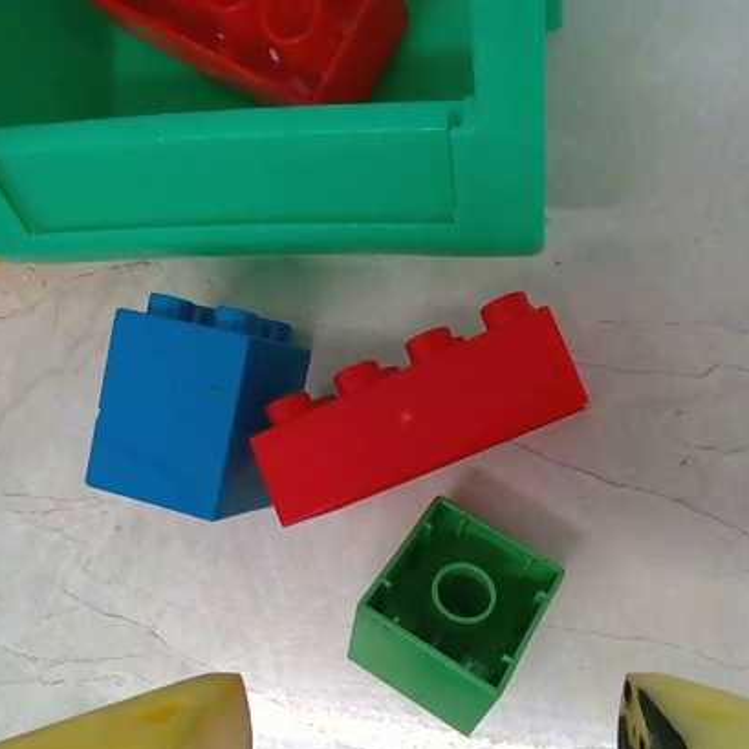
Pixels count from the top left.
Reading the camera's view from left to right, is the gripper reached before the blue brick @ [193, 372]? No
The smooth green container @ [70, 143] would vanish from the frame earliest under a pan in which direction, right or left? Right
Which side of the blue brick @ [193, 372], right or left in the image, would need padding to protect it from a sideways knock against the green brick @ [453, 610]? Right
Suppose the smooth green container @ [70, 143] gets flicked horizontally so it crosses the whole picture before leaving. Does it go right or left? Right
